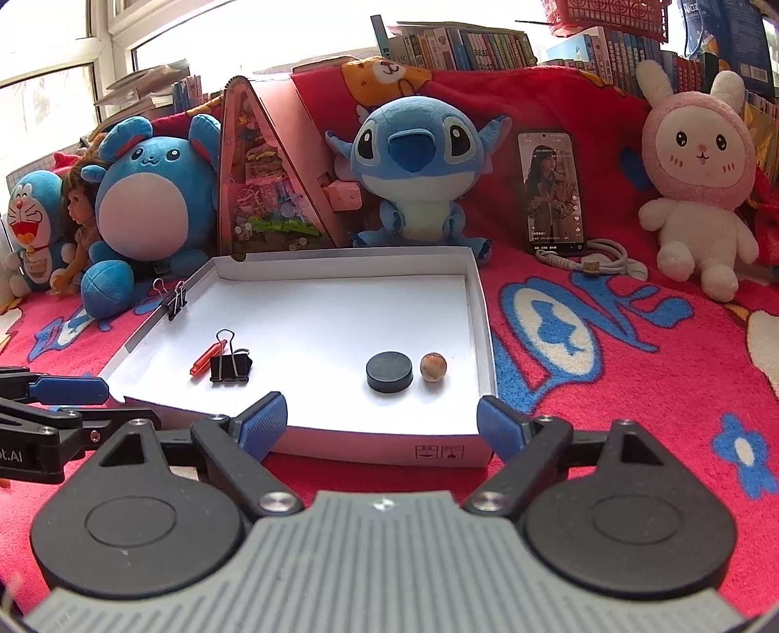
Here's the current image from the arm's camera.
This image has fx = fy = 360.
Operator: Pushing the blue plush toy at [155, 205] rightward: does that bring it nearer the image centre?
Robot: yes
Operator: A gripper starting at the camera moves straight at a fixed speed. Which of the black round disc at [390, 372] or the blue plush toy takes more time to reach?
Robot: the blue plush toy
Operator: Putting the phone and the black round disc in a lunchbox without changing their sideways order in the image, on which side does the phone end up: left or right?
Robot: right
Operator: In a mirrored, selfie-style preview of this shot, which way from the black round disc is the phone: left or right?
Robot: left
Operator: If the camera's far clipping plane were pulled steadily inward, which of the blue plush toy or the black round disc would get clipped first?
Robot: the blue plush toy
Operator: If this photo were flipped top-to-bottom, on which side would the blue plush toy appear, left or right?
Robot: left
